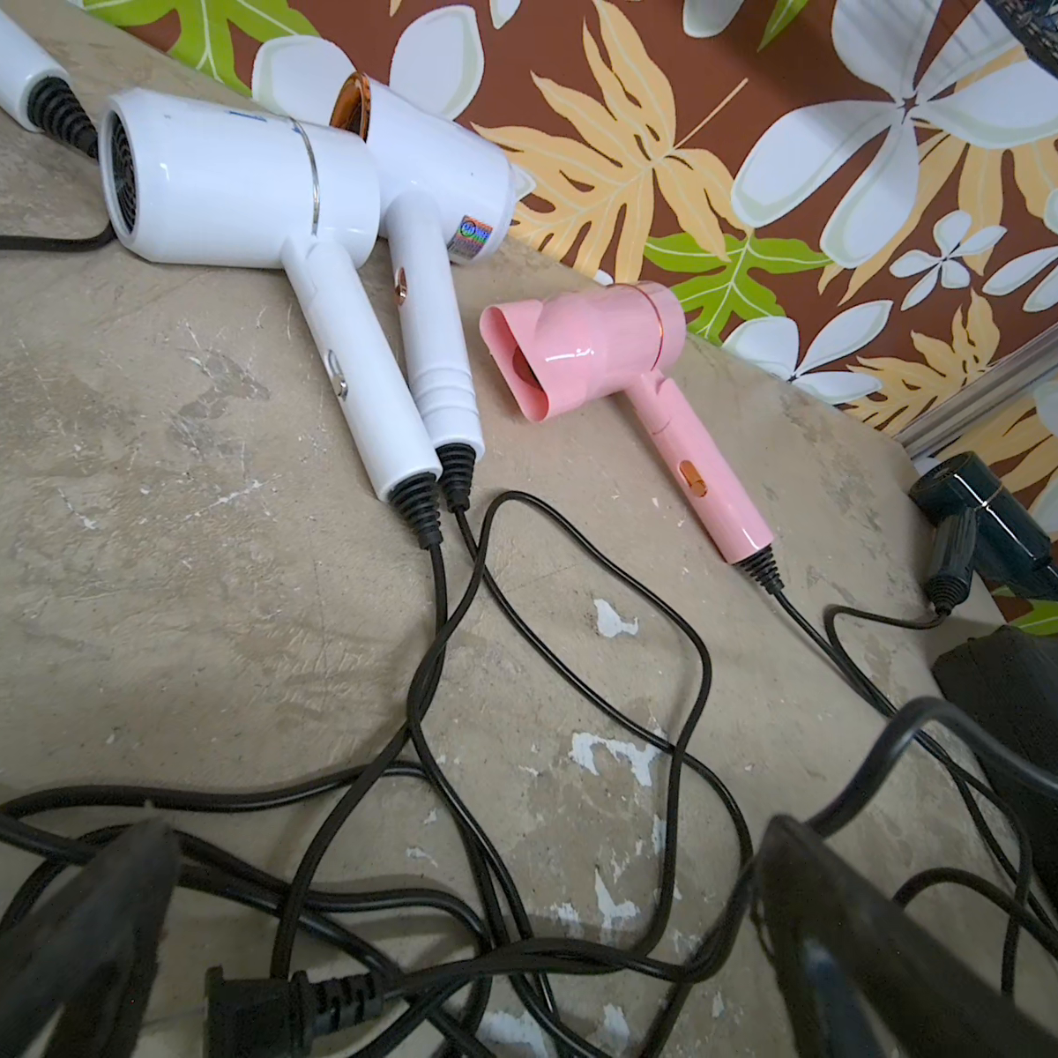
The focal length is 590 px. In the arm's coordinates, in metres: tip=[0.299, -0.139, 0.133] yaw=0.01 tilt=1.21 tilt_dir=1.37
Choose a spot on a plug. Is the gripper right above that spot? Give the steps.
Plug: pixel (270, 1016)
Where the gripper would land: (285, 935)
Error right in the image ~ -0.003 m
Error up in the image ~ -0.017 m
Image right, in the arm's axes = (cos(yaw), sin(yaw)) = (cos(0.01), sin(0.01)) = (1.000, 0.010)
Image up, in the arm's axes = (-sin(yaw), cos(yaw)) = (-0.010, 1.000)
Move = error right * image right + error up * image up = -0.003 * (1.000, 0.010) + (-0.017) * (-0.010, 1.000) = (-0.003, -0.017) m
Goal = tip + move = (0.299, -0.139) + (-0.003, -0.017) = (0.296, -0.156) m
Distance to move = sqrt((-0.003)**2 + (-0.017)**2) = 0.017 m
Lined up (within 0.02 m)? 0.017 < 0.02, so yes
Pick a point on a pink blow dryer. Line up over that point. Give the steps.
Pink blow dryer: pixel (576, 346)
Where the gripper would land: (285, 935)
Error right in the image ~ 0.103 m
Error up in the image ~ 0.269 m
Image right, in the arm's axes = (cos(yaw), sin(yaw)) = (cos(0.01), sin(0.01)) = (1.000, 0.010)
Image up, in the arm's axes = (-sin(yaw), cos(yaw)) = (-0.010, 1.000)
Move = error right * image right + error up * image up = 0.103 * (1.000, 0.010) + 0.269 * (-0.010, 1.000) = (0.100, 0.270) m
Goal = tip + move = (0.299, -0.139) + (0.100, 0.270) = (0.399, 0.131) m
Distance to move = sqrt(0.100**2 + 0.270**2) = 0.288 m
Already lined up (within 0.02 m)? 0.288 >= 0.02, so no
